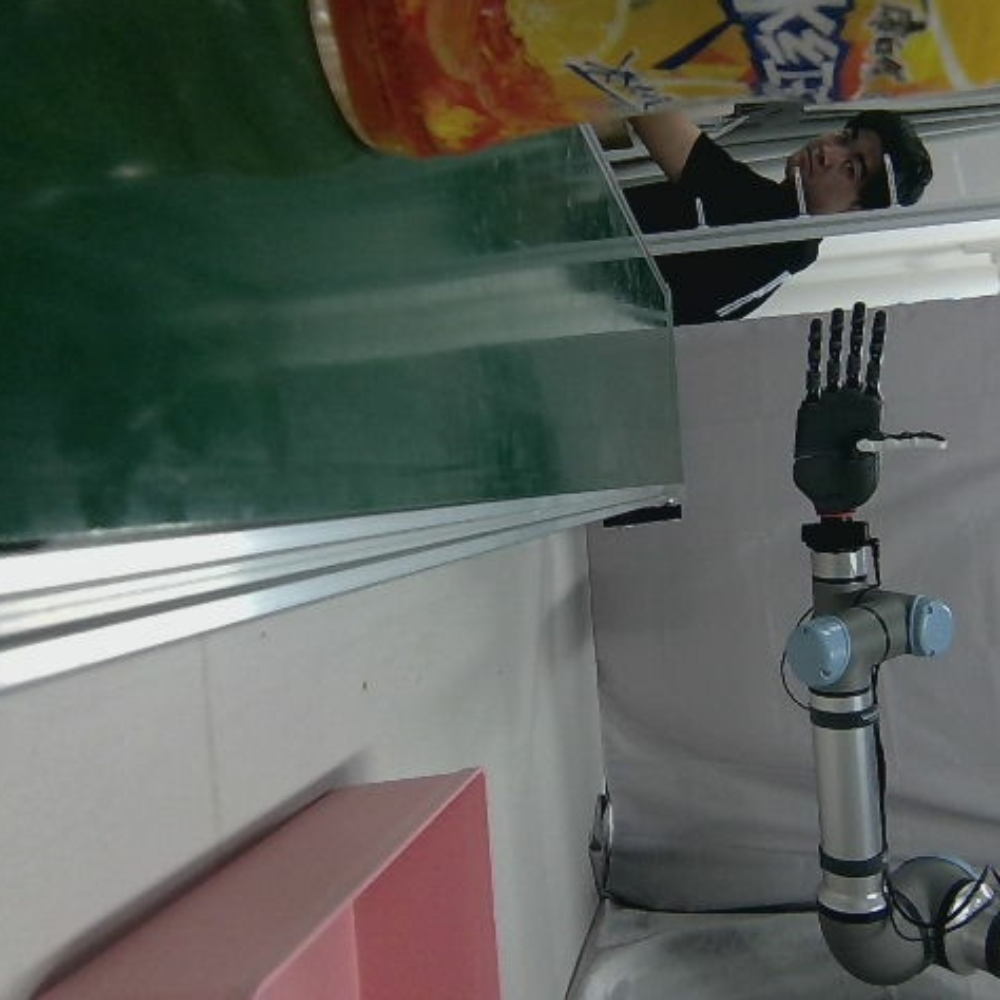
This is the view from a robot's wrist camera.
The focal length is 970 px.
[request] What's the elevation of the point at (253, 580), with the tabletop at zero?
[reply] It's 0 mm up.
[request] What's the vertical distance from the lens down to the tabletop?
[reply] The camera is at 98 mm.
